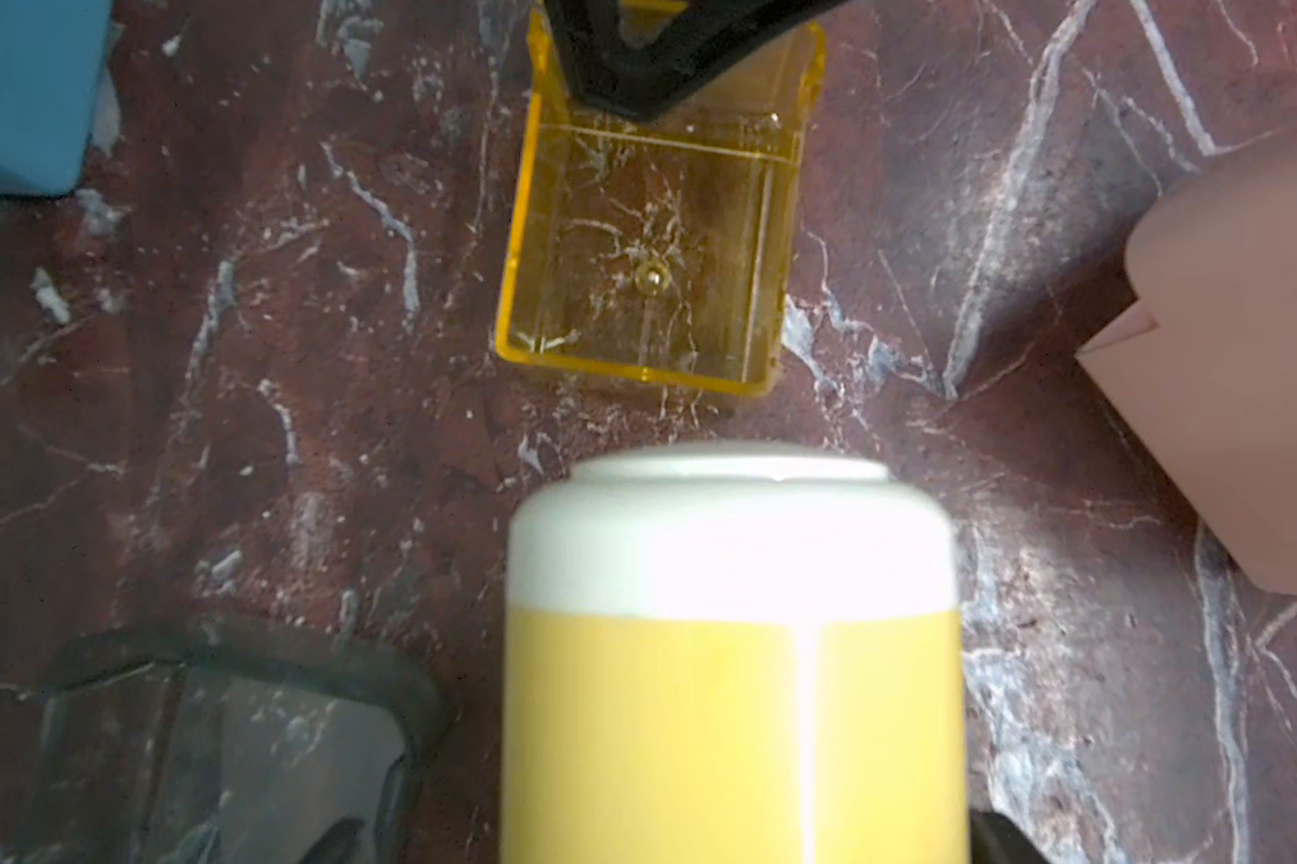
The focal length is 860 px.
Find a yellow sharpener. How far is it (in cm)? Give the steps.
Location: (657, 210)
Endpoints: (519, 182), (796, 212)
Span in pixels = sqrt((796 - 519)^2 + (212 - 182)^2) = 279 px
Physical span ≈ 5.4 cm
Distance from the camera = focal length * physical span / span in pixels = 860 * 5.4 / 279 = 16.6 cm
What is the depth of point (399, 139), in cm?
16.9
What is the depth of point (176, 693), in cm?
15.0
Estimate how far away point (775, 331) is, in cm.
16.4
